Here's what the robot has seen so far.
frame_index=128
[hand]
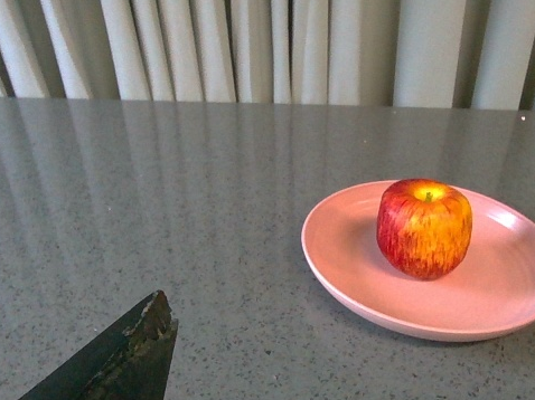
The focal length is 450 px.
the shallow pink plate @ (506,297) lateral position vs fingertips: right by 13.3 cm
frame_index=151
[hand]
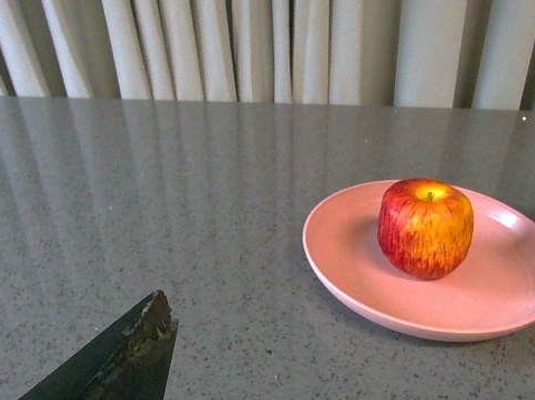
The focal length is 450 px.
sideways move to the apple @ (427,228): right by 7.1 cm
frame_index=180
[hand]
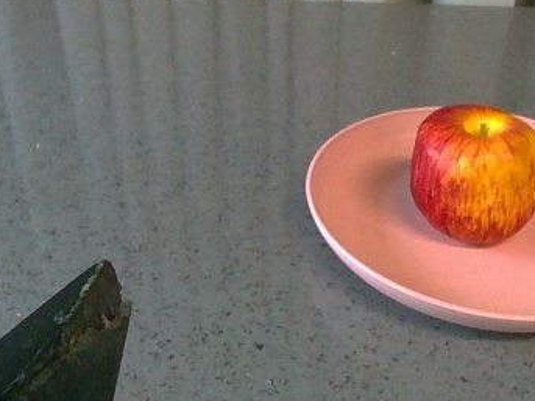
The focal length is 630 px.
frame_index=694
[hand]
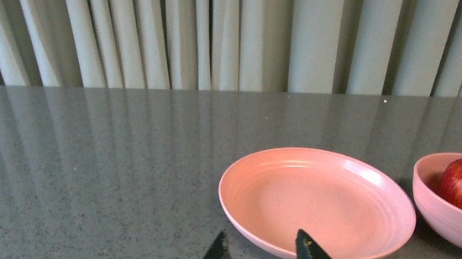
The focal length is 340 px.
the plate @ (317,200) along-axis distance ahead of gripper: 22.7 cm
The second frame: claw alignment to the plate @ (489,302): right by 12.0 cm; down by 15.1 cm
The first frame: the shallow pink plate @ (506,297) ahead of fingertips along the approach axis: 16.6 cm
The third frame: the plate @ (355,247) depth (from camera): 32.4 cm
